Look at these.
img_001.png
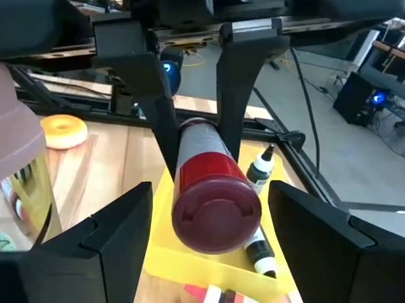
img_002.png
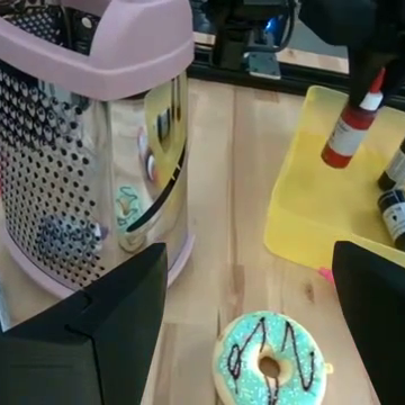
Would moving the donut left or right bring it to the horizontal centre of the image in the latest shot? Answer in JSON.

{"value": "left"}

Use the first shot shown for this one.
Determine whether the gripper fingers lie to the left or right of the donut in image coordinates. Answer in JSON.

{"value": "right"}

